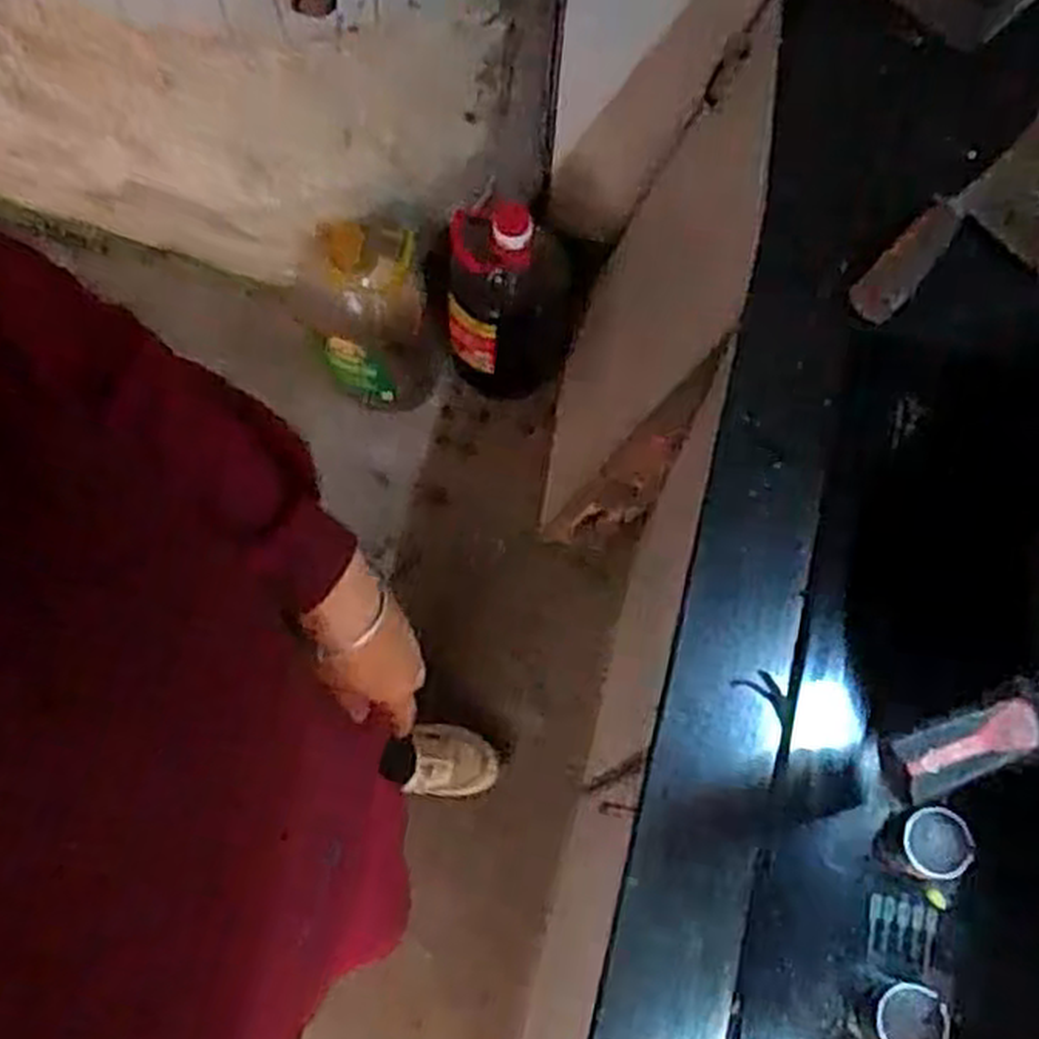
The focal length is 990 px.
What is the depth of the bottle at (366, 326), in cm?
136.4
